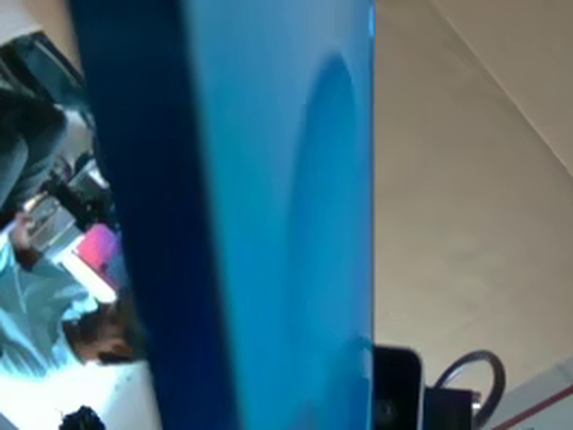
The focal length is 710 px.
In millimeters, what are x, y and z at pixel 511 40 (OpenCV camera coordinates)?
(258, -201, 801)

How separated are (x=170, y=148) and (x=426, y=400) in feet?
0.66

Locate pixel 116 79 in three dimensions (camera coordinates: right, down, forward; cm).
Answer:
(-1.0, -0.8, 4.4)

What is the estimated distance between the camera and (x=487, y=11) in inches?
31.41

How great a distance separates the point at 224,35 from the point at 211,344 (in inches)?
0.90

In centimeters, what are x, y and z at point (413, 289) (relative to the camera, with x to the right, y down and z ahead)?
(16.9, 9.9, 93.3)

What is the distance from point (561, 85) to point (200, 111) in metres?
0.84

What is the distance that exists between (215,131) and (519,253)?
0.89 metres

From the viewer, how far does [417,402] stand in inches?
8.91

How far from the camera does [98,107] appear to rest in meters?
0.04

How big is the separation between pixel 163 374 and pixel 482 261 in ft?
2.88

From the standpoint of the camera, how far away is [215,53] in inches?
1.86

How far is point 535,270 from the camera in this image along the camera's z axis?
0.88 m

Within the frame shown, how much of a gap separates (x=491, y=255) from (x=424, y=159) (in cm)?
15.1

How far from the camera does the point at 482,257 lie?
2.929 ft

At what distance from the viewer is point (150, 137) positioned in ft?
0.15

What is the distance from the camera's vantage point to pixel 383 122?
0.87m

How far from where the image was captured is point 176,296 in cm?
5.1
